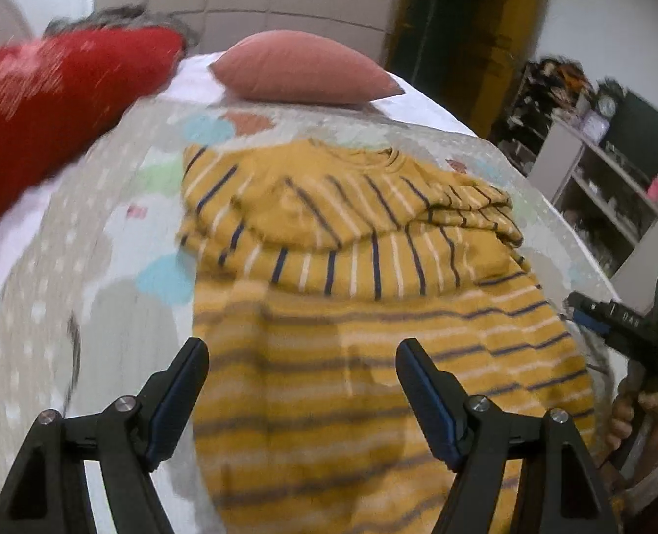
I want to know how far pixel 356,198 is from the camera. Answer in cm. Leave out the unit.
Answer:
31.4
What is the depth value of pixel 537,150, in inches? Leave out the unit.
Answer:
70.3
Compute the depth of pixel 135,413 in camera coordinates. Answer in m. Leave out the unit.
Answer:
0.063
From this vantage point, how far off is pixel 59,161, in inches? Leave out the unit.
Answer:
11.5
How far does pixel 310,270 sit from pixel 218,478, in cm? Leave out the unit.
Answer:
17.1
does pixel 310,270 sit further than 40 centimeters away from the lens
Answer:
no
